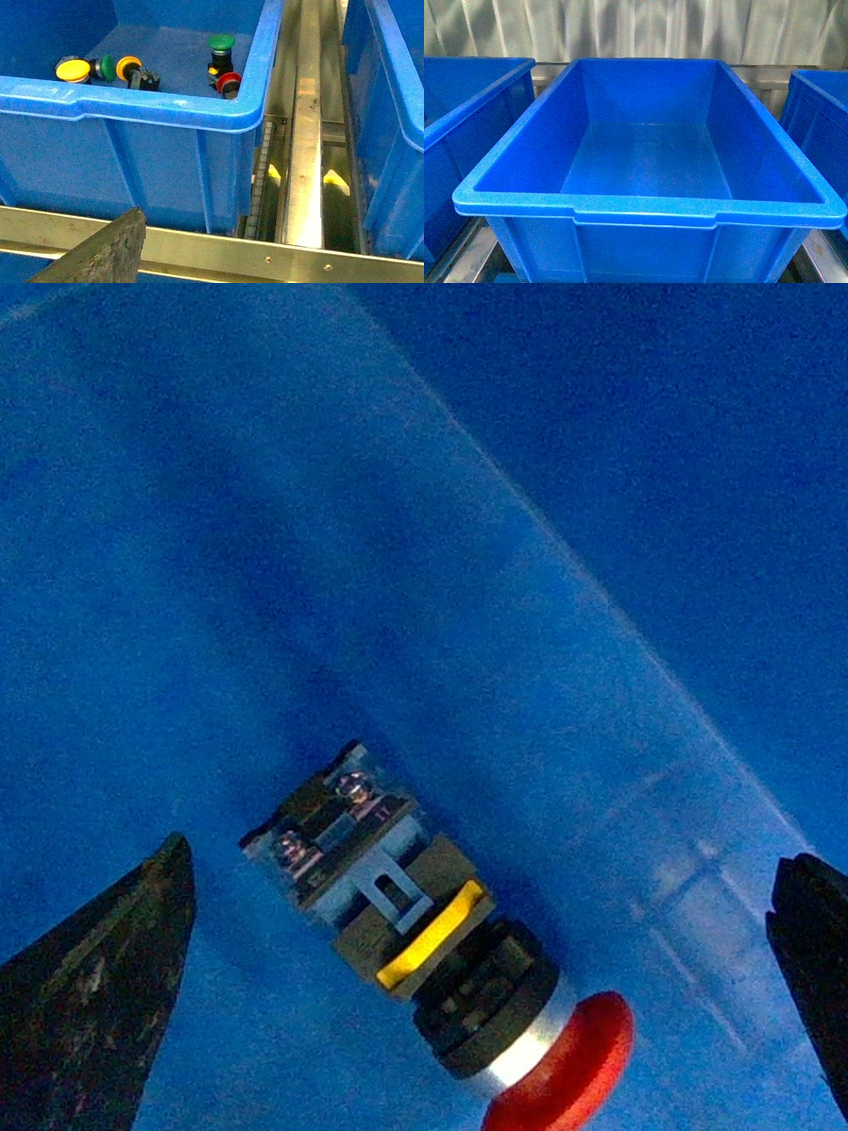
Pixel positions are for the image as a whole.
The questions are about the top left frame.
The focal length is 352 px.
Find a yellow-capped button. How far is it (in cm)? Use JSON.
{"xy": [73, 69], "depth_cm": 47.8}
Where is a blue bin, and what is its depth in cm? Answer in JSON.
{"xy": [152, 112], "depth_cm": 22.5}
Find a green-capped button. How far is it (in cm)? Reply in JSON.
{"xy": [220, 45], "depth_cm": 54.6}
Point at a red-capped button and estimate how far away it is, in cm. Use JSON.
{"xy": [229, 84], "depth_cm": 51.6}
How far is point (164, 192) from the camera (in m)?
0.308
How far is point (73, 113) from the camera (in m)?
0.229
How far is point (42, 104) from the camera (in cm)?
22.6
